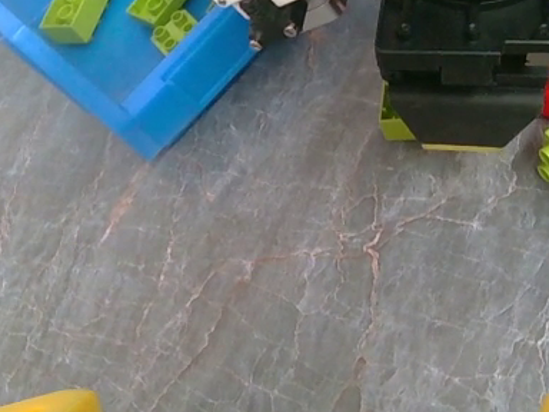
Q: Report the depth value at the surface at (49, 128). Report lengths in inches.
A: 16.2 inches
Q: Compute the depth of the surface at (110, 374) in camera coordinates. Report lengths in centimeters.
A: 31.0 centimeters
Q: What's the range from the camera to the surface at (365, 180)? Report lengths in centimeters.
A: 30.0 centimeters
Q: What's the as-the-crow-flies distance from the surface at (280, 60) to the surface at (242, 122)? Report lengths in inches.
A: 1.9 inches
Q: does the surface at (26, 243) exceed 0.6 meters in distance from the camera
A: no
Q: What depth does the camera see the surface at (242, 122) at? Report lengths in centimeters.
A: 34.8 centimeters
